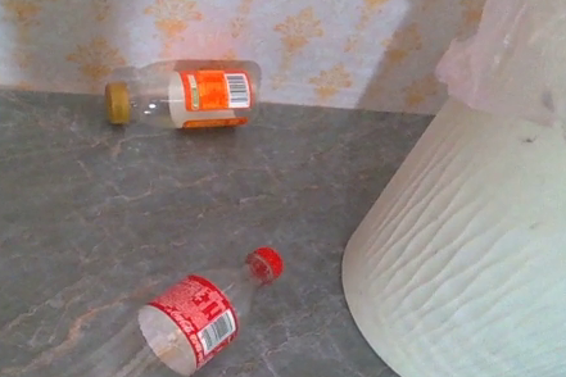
Cutting away the image from the bottom up, is the orange label at column 211, row 89 gone before the red label at column 194, row 303? Return JSON. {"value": "no"}
Tearing strips off a print of this image starting at its top, which of the orange label at column 211, row 89 or the red label at column 194, row 303 is torn away first? Return JSON. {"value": "the orange label"}
